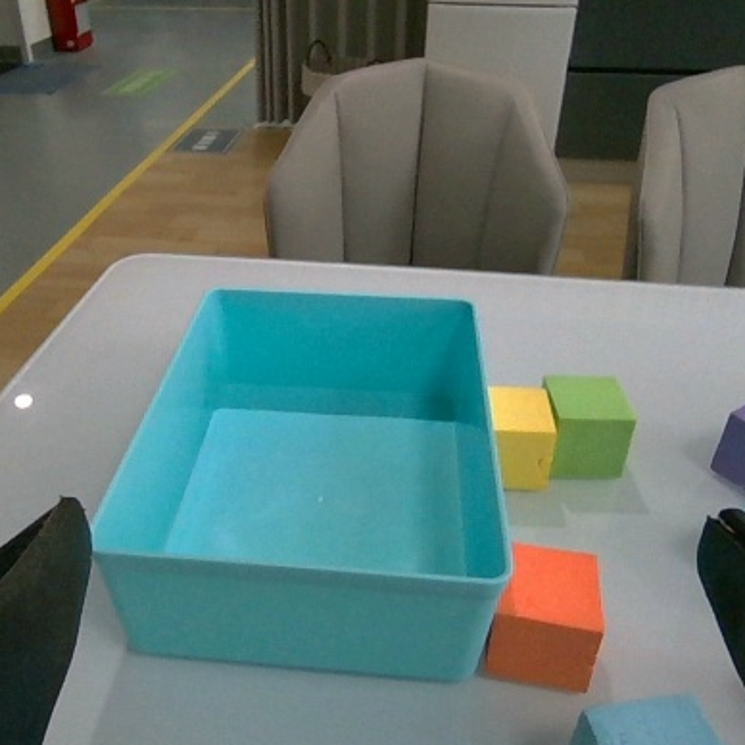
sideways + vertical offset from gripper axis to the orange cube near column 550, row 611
Shift 0.123m to the right and 0.268m down.
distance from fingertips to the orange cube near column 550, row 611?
0.375m from the fingertips.
